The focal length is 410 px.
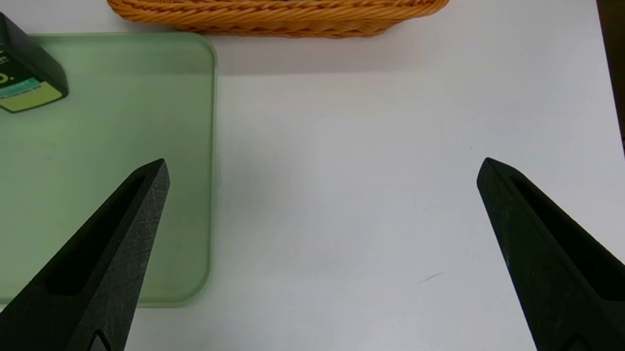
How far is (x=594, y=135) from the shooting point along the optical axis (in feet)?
1.40

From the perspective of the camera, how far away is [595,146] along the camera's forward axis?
1.384 ft

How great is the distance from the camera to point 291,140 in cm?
40.3

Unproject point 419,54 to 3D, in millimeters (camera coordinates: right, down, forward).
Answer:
(111, -126, 436)

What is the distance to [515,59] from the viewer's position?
0.44 m

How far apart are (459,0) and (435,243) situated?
267mm

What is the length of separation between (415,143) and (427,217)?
0.243ft

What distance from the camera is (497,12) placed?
17.93 inches

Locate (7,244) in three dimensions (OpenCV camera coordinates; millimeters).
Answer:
(-287, 65, 359)

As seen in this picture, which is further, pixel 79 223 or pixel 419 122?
pixel 419 122

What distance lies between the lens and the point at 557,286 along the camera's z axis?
0.08 meters

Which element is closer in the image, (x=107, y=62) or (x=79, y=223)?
(x=79, y=223)

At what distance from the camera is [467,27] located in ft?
1.47

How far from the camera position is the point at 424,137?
413mm

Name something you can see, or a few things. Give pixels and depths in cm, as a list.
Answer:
- tray [9, 212]: 36.6 cm

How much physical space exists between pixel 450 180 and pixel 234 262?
0.22 m

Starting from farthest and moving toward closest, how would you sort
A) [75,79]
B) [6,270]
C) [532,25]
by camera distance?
1. [532,25]
2. [75,79]
3. [6,270]

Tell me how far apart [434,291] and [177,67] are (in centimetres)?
33.4
